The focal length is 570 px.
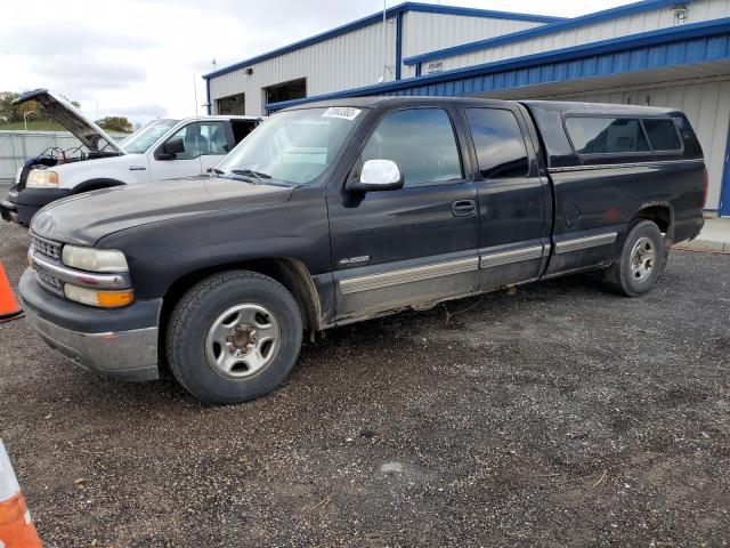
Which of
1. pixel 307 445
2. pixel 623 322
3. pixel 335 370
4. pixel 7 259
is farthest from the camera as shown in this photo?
pixel 7 259

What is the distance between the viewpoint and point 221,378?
3.36 metres

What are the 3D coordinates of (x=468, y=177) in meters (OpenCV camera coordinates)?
(0.79, -0.73, 4.35)

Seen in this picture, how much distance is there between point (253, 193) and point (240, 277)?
0.57 meters

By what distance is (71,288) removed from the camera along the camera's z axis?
3.17m

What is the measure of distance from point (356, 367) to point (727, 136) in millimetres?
9943

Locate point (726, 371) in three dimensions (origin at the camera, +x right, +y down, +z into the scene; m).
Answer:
(2.56, 0.69, 4.04)

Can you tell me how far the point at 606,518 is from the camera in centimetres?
247

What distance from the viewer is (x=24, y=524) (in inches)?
68.3

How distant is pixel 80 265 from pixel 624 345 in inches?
155

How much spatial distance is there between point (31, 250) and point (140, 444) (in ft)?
5.28

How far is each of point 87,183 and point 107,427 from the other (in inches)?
204

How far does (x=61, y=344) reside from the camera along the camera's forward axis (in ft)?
10.4

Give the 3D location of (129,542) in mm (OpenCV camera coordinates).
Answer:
(-954, 1088, 2312)

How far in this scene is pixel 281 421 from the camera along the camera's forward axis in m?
3.29

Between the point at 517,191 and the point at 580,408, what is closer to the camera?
the point at 580,408

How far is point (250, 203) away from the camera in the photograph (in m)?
3.45

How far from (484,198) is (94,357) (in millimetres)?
2918

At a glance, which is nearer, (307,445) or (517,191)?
(307,445)

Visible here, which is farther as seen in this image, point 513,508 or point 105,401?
point 105,401

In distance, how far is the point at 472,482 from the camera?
2.72 meters

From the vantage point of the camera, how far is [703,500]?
2.59 metres

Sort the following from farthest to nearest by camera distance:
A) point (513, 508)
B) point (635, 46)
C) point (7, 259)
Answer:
point (635, 46), point (7, 259), point (513, 508)
